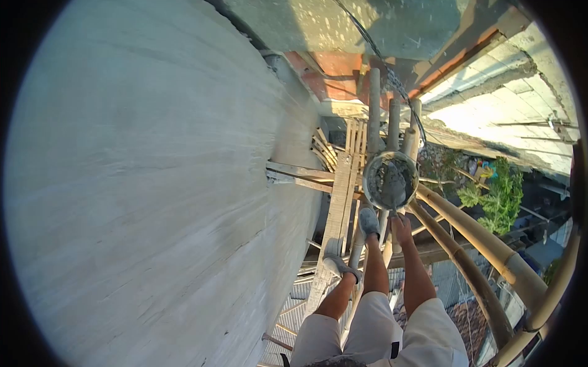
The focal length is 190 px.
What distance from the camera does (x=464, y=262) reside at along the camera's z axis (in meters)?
0.349

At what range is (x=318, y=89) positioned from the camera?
1.559 m

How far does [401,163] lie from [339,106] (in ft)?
6.077

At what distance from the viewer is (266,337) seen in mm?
1448

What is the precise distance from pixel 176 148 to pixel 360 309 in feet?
2.507

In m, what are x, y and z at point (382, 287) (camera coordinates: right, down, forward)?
(0.354, 0.414, 0.615)

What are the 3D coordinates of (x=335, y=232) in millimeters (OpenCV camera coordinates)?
(227, 272, 1014)

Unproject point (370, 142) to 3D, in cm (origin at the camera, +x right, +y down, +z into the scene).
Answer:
(39.4, -21.4, 91.4)

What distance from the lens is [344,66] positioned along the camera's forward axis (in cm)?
103.9

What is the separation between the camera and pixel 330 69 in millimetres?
1123

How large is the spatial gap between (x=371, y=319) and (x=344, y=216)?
0.600 metres

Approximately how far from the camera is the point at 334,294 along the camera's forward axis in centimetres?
76.6

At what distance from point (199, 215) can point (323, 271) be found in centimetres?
82.0

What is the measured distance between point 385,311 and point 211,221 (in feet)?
2.265

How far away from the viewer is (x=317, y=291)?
3.618 ft

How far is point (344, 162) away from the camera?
96.3cm

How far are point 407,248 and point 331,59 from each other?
1.071m

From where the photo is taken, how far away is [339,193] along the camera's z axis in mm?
981
